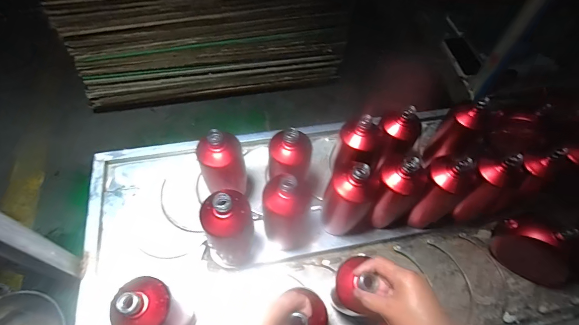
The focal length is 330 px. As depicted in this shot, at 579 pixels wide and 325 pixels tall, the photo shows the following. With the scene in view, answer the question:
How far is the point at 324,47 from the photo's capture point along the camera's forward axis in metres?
1.55

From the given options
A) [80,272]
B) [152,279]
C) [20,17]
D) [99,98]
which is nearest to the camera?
[152,279]

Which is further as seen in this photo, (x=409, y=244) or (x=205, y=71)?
(x=205, y=71)

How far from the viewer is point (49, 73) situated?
1.41 meters

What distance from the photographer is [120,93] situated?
1523 mm

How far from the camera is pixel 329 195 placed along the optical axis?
1.952 feet

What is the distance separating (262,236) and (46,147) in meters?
1.32

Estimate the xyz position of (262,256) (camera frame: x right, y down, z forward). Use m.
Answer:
(-0.054, 0.188, 0.657)

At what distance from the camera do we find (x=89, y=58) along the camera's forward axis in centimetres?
135.0

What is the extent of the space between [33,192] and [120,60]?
26.78 inches

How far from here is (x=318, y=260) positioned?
65.6 centimetres

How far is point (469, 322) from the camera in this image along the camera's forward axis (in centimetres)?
60.4

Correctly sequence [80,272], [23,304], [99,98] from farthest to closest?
[99,98] → [23,304] → [80,272]

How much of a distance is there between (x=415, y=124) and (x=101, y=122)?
150.5 centimetres

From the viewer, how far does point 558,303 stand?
652 mm

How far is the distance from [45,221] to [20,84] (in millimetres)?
578

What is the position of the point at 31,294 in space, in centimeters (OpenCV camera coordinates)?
(-87.0, 44.5, 110.7)

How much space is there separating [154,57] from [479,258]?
4.570 feet

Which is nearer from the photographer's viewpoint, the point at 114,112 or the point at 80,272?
the point at 80,272

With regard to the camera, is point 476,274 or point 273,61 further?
point 273,61

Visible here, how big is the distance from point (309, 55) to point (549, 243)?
1.25 metres

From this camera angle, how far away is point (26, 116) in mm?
1400

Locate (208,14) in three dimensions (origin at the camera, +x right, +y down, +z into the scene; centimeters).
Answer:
(-33.1, -60.2, 133.8)
